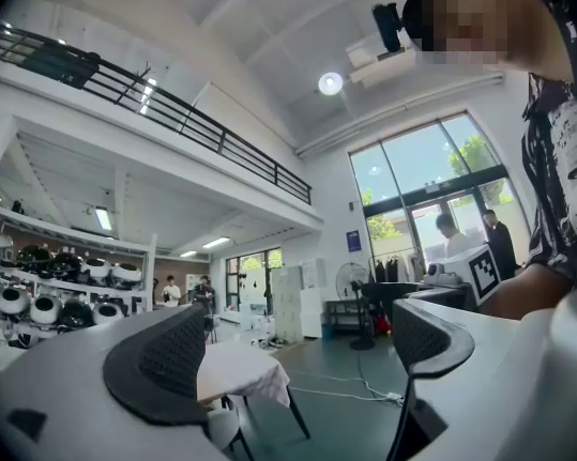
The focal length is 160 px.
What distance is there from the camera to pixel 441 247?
268.4 cm

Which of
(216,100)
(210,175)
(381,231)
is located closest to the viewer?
(210,175)

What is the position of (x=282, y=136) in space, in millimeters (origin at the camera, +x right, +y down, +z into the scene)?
(-225, -2779, 4375)

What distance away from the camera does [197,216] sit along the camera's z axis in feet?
11.329

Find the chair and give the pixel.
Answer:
(221,424)

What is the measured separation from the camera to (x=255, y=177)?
2604 millimetres

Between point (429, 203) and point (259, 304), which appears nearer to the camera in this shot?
point (429, 203)

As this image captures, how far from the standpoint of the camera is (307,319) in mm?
3480

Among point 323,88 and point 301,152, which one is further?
point 301,152

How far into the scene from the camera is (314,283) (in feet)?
12.599

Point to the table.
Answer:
[241,373]

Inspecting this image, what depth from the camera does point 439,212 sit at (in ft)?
9.192

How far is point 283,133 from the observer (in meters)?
4.273

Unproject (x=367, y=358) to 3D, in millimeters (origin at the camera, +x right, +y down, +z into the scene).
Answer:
(1145, 1954, 1904)

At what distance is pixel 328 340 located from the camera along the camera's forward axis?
3.065m

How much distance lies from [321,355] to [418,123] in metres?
6.010

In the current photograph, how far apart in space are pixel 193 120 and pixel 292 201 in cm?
235.7

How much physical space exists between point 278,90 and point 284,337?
6.760 metres

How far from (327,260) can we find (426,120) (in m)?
4.833
